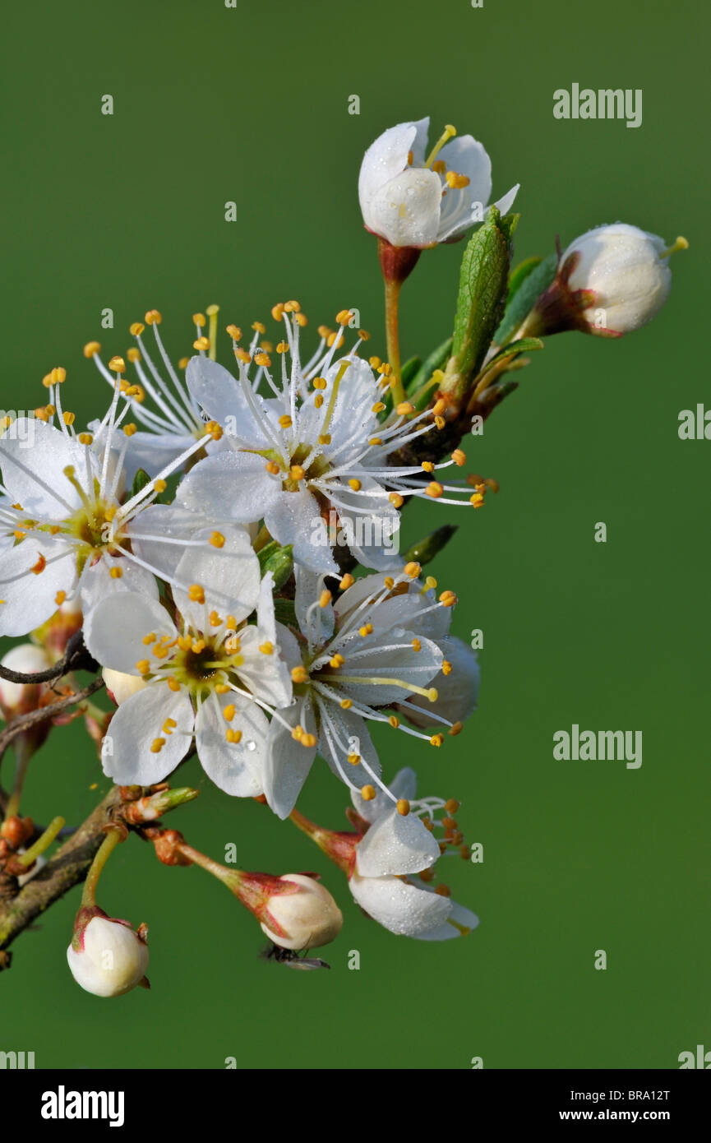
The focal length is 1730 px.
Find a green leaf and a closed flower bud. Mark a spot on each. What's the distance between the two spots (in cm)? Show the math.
Green leaf: at (479, 298), depth ≈ 10.4 cm
Closed flower bud: at (107, 955), depth ≈ 10.2 cm
Difference in the image plane ≈ 4.5 cm
Depth difference = 10.4 − 10.2 = 0.2 cm
Total distance = √(difference in the image plane² + depth difference²) = √(4.5² + 0.2²) = 4.5 cm
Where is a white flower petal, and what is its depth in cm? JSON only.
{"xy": [288, 758], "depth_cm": 10.0}
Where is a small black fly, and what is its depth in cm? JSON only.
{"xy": [292, 958], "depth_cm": 10.8}
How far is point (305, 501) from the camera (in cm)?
10.4
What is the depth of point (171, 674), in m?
0.10
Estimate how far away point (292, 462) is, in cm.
10.8
